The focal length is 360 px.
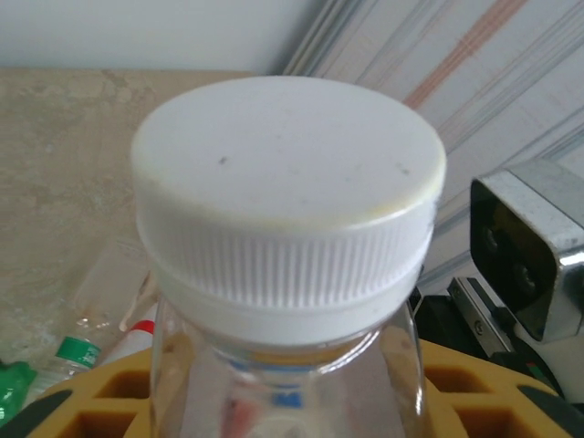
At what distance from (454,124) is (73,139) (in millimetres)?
629

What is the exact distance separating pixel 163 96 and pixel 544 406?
0.698 meters

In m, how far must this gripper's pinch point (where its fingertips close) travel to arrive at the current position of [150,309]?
0.374

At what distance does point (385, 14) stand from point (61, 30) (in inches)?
21.96

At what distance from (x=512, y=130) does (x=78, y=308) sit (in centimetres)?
68.2

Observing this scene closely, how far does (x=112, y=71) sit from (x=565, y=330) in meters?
0.706

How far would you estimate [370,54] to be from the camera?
0.714 m

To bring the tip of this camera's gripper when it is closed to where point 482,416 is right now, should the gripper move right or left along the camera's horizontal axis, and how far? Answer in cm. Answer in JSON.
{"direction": "right", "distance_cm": 2.9}

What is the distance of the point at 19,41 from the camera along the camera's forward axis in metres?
0.509

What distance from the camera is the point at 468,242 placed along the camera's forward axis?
68.0 centimetres

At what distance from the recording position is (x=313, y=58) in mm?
798

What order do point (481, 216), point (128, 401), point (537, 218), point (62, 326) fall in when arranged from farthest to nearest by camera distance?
point (62, 326) > point (481, 216) > point (537, 218) > point (128, 401)

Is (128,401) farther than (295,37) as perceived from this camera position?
No

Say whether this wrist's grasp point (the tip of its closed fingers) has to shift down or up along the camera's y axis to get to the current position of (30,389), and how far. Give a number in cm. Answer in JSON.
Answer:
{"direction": "down", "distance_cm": 11.8}

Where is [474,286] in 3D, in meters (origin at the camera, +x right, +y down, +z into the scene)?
(0.088, 0.033, 0.167)

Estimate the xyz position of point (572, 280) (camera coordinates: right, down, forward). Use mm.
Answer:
(74, 17, 92)

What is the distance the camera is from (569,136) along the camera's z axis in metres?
0.540

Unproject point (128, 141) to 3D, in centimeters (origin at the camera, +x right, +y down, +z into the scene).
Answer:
(-25.0, -11.7, 55.3)

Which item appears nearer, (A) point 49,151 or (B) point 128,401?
(B) point 128,401

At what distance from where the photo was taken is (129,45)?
61.1 cm

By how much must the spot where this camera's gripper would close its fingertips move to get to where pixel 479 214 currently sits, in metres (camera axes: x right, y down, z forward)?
(0.064, -0.035, 0.027)

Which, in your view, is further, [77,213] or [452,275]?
[452,275]

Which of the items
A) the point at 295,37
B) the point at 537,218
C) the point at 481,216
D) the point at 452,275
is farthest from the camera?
the point at 295,37

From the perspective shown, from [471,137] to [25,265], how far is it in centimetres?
69.2

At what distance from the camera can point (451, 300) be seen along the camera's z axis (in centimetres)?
17.6

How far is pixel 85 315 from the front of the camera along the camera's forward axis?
39.0 cm

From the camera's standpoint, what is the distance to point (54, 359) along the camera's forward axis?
12.96 inches
